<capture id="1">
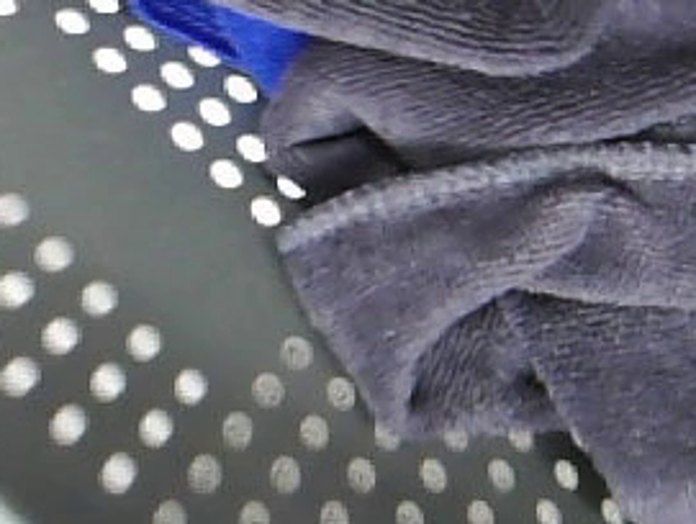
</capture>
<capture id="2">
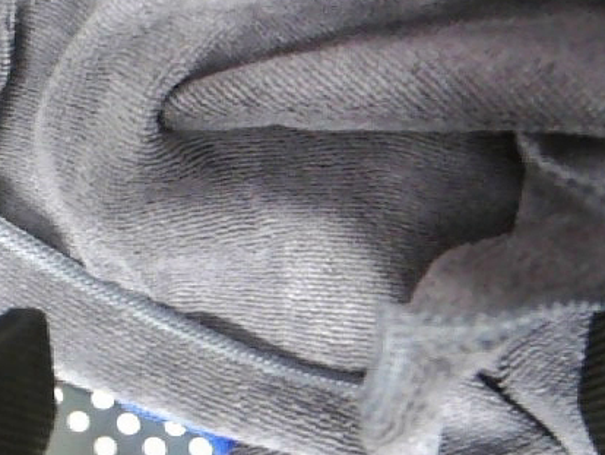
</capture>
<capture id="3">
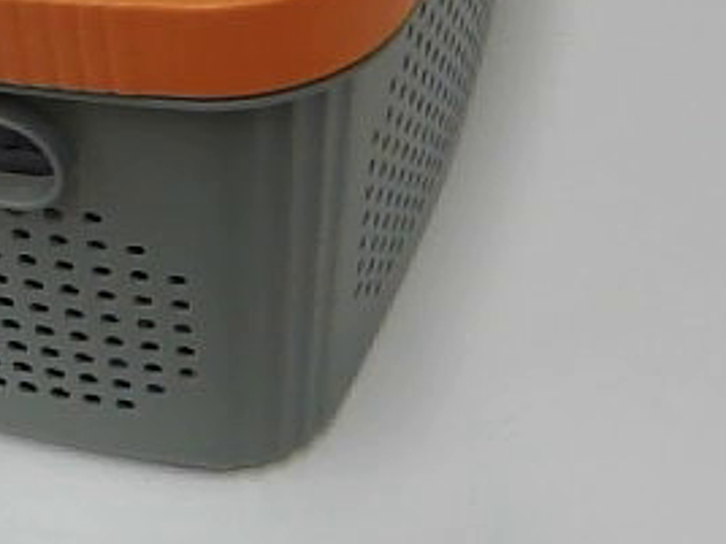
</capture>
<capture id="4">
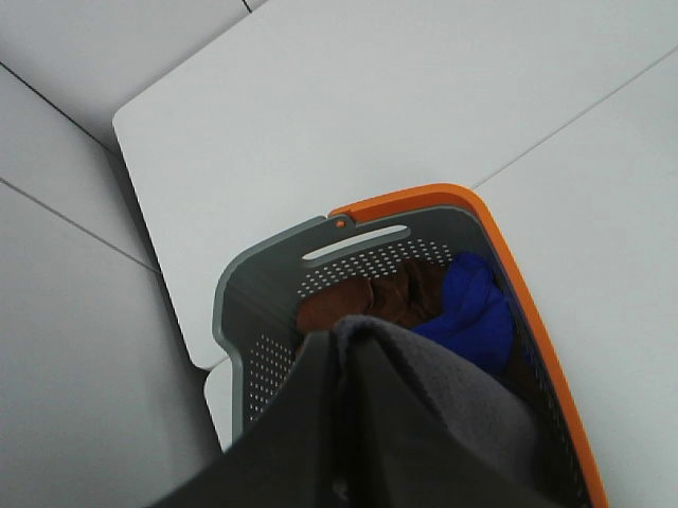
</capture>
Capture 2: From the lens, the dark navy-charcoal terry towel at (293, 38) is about 149 mm away.
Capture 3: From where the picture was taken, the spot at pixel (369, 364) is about 458 mm away.
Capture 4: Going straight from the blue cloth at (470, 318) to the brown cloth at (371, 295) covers 108 mm.
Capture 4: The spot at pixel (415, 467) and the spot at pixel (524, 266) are 564 mm apart.
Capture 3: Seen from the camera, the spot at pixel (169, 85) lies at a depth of 284 mm.
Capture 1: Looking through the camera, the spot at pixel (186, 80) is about 239 mm away.
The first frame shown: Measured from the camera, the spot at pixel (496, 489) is 227 mm away.
